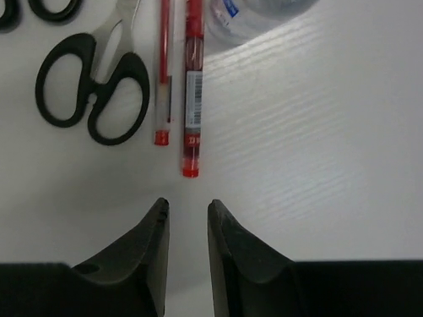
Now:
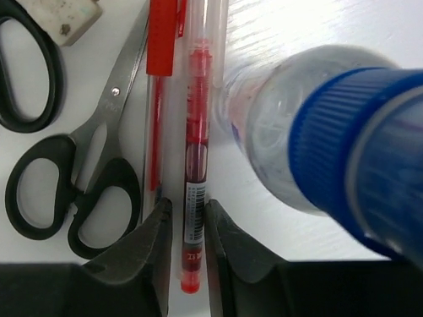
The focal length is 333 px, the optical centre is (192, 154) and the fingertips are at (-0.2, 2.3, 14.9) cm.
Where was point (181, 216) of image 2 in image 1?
[182, 105]
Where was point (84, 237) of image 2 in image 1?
[101, 125]
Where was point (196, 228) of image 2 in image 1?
[196, 113]
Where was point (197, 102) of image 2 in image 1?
[194, 2]
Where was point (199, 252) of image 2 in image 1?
[198, 137]
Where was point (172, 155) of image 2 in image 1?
[176, 51]
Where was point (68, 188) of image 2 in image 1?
[89, 81]
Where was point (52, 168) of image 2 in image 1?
[76, 62]
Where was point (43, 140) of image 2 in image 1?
[69, 37]
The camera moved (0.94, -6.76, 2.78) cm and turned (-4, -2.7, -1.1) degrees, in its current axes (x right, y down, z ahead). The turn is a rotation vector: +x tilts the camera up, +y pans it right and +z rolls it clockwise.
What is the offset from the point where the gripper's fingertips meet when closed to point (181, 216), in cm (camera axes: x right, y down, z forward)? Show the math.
In image 1: (182, 105)
Lens distortion: small
With the camera's turn undone = (182, 105) rotated by (4, 2.7, 1.1) degrees = (199, 81)
Disparity in y = 81 − 216 = -135 px
Pixels from centre = 81 − 154 = -73 px
Depth = (focal length × move down − pixels from centre × move ahead) ÷ disparity = (333 × (-6.76) − (-73) × 2.78) ÷ (-135) = (-2251.08 − (-202.94)) ÷ (-135) = -2048.14 ÷ (-135) = 15.2 cm
Right of the camera = (x − centre x) × depth ÷ focal length = (181 − 192) × 15.2 ÷ 333 = -0.5 cm
Down from the camera = (y − centre y) × depth ÷ focal length = (216 − 154) × 15.2 ÷ 333 = 2.8 cm
Offset = (right, down, depth) − fingertips = (-0.5, 2.8, 15.2) − (-0.2, 2.3, 14.9) = (-0.3, 0.5, 0.3) cm
Between the fingers? yes
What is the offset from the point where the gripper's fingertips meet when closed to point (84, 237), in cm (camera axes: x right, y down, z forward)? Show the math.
In image 1: (101, 125)
Lens distortion: small
With the camera's turn undone = (101, 125) rotated by (4, 2.7, 1.1) degrees = (118, 100)
Disparity in y = 100 − 237 = -137 px
Pixels from centre = 100 − 154 = -54 px
Depth = (focal length × move down − pixels from centre × move ahead) ÷ disparity = (333 × (-6.76) − (-54) × 2.78) ÷ (-137) = (-2251.08 − (-150.12)) ÷ (-137) = -2100.96 ÷ (-137) = 15.3 cm
Right of the camera = (x − centre x) × depth ÷ focal length = (84 − 192) × 15.3 ÷ 333 = -5.0 cm
Down from the camera = (y − centre y) × depth ÷ focal length = (237 − 154) × 15.3 ÷ 333 = 3.8 cm
Offset = (right, down, depth) − fingertips = (-5.0, 3.8, 15.3) − (-0.2, 2.3, 14.9) = (-4.8, 1.5, 0.4) cm
Between the fingers? maybe
